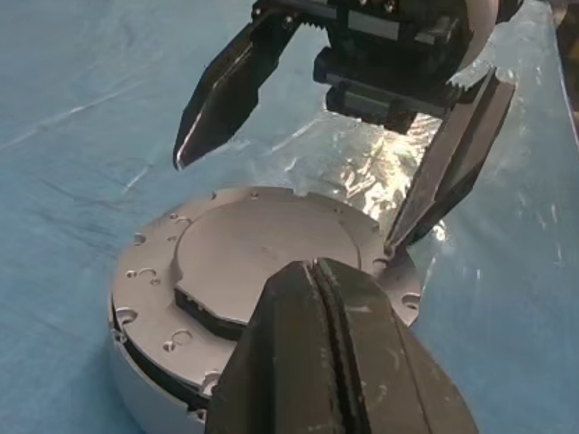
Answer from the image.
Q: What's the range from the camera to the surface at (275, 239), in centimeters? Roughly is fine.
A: 16
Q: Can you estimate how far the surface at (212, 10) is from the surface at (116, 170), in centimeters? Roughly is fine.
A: 27
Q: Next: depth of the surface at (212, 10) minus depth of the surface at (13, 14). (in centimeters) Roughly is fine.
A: 7
